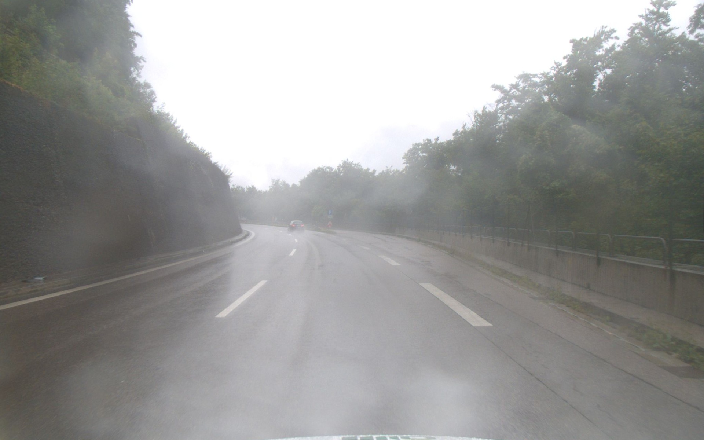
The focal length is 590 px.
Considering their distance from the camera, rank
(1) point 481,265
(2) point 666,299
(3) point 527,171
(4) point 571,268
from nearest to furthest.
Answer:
(2) point 666,299 < (4) point 571,268 < (1) point 481,265 < (3) point 527,171

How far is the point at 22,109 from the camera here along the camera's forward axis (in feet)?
52.7

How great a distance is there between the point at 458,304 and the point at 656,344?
3.93m

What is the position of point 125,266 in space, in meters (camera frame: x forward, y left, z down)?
(18.71, 7.35, 1.50)

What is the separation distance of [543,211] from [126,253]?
18.5m

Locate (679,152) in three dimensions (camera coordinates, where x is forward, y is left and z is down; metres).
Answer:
(17.07, -9.27, -1.75)

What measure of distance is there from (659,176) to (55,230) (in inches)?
675

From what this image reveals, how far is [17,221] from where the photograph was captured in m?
14.3

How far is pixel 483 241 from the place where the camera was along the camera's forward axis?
998 inches

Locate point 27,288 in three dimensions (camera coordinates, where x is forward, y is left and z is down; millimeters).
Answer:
(12867, 7177, 1479)

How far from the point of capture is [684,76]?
1368 inches

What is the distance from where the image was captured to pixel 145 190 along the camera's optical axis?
25766 millimetres

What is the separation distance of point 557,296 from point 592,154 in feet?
55.1

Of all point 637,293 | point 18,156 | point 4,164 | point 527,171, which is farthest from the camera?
point 527,171

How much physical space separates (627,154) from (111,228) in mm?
21557

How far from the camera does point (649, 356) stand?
22.0 feet

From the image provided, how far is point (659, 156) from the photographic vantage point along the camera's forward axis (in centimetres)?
1752

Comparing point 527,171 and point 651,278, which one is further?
point 527,171

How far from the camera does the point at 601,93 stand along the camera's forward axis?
148 feet

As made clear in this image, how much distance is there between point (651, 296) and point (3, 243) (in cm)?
1337

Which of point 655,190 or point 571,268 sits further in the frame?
point 655,190

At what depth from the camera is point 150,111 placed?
32041mm
